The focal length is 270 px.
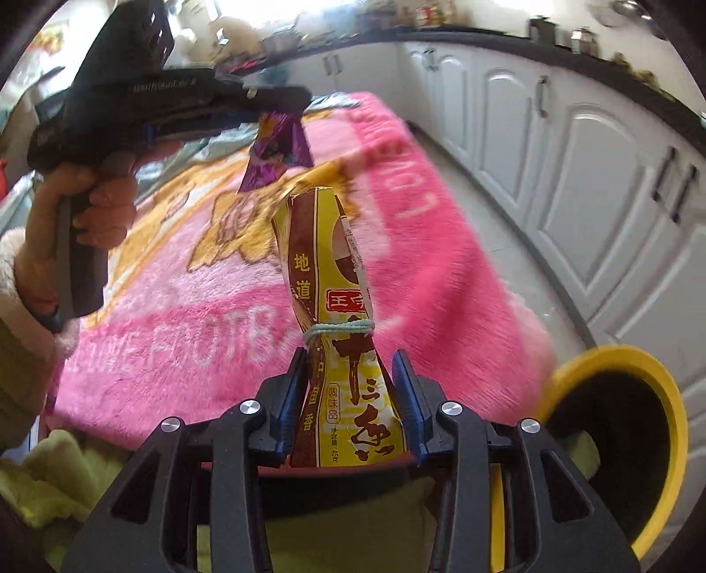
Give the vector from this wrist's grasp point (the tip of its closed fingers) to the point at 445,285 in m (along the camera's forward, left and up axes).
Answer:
(0.059, -0.067, 0.040)

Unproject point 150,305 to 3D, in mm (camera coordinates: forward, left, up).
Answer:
(253, 234, -18)

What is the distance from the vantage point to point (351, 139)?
1.269 ft

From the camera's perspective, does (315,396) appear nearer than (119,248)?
Yes

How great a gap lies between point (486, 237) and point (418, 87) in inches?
39.08

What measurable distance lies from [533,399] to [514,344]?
0.04 m

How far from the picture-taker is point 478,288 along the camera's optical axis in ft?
0.61

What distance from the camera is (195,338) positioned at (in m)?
0.21

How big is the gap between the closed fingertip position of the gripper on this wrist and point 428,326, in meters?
0.07

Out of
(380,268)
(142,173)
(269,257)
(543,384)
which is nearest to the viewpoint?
(543,384)

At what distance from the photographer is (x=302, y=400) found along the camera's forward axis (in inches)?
3.74

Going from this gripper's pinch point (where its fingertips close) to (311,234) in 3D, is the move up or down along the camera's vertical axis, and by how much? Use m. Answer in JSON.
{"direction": "up", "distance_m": 0.059}

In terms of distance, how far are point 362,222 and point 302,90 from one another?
145 mm

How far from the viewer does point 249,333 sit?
0.677 feet

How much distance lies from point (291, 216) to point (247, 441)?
0.294 feet

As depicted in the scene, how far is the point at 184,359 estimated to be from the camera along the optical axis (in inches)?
7.93

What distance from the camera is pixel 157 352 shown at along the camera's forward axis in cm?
21.0

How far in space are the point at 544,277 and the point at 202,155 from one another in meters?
1.10

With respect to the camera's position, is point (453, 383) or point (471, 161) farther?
point (471, 161)

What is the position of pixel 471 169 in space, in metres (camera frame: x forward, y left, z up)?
(1.040, -0.543, 0.543)

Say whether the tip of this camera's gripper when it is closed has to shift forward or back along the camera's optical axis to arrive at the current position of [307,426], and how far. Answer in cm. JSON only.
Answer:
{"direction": "back", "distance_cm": 3.8}

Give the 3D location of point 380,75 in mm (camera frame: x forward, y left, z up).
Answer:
(1277, -184, 1330)

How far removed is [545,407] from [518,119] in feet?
2.74

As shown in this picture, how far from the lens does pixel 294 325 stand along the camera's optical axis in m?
0.20

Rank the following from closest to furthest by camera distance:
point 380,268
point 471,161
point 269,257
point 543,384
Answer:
point 543,384
point 380,268
point 269,257
point 471,161

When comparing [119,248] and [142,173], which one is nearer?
[119,248]

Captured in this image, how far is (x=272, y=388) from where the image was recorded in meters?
0.09
